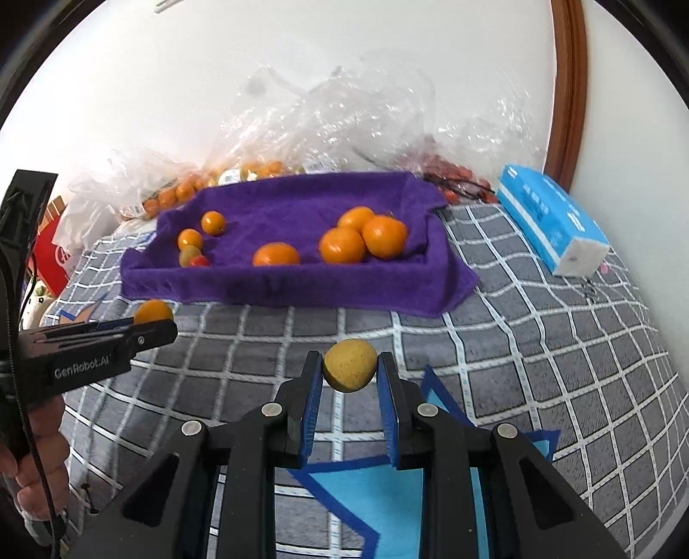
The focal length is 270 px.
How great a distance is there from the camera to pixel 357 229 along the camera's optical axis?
26.5 centimetres

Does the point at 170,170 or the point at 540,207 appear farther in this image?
the point at 170,170

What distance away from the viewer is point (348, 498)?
0.112 m

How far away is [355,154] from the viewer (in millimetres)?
345

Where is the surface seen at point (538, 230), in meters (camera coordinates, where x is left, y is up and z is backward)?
(-0.211, 0.070, -0.237)

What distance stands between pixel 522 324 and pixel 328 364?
16.5 cm

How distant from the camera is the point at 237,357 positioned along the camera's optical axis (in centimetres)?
18.8

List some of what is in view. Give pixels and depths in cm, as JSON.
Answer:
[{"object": "round yellow fruit", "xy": [350, 364], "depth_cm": 10.8}]

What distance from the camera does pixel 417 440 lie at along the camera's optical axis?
67 mm

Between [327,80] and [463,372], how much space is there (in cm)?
48.8

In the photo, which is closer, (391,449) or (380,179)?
(391,449)

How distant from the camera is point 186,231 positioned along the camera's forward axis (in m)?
0.273

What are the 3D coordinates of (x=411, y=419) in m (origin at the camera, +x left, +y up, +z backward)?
(-0.019, -0.039, -0.074)

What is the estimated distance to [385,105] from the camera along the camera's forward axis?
0.914 ft

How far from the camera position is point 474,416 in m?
0.143

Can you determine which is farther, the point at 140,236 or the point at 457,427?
the point at 140,236

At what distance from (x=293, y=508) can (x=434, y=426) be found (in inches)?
4.05

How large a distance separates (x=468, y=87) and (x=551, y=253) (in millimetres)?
365
